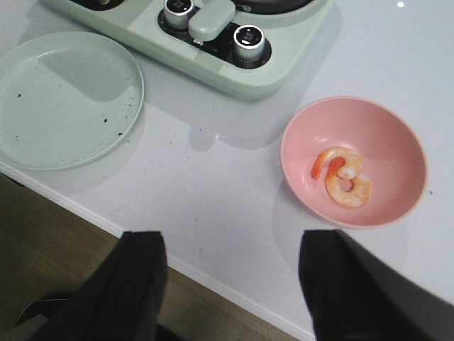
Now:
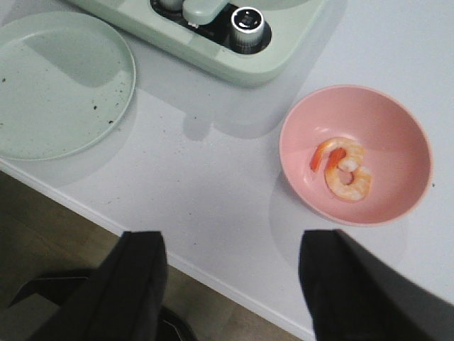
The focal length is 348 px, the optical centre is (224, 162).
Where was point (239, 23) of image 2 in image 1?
[241, 40]
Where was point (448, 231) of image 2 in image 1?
[448, 237]
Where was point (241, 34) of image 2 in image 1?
[243, 50]
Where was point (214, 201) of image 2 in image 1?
[219, 208]
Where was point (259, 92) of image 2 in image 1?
[261, 105]
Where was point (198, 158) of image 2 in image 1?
[203, 167]
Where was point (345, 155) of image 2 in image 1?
[344, 163]
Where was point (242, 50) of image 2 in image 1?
[244, 65]
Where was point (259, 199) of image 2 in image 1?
[262, 207]
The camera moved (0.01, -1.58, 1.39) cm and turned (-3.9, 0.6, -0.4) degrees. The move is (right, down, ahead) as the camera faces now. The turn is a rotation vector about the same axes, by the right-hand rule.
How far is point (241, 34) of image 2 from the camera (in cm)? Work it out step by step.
Same point in image 1: (243, 50)
Lens distortion: small
Corrected for the turn = (243, 50) rotated by (3.9, -0.6, 0.4) degrees = (241, 23)
Parallax in y = 23 − 34 = -11 px
Pixels from centre = 23 − 162 = -139 px
Depth = (focal length × move down − pixels from centre × move ahead) / parallax = (348 × (-1.58) − (-139) × 1.39) / (-11) = (-549.84 − (-193.21)) / (-11) = -356.63 / (-11) = 32.4 cm
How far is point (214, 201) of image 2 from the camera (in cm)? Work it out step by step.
Same point in image 1: (219, 208)
Lens distortion: small
Corrected for the turn = (219, 208) rotated by (3.9, -0.6, 0.4) degrees = (215, 184)
Parallax in y = 184 − 201 = -17 px
Pixels from centre = 184 − 162 = 22 px
Depth = (focal length × move down − pixels from centre × move ahead) / parallax = (348 × (-1.58) − 22 × 1.39) / (-17) = (-549.84 − 30.58) / (-17) = -580.42 / (-17) = 34.1 cm
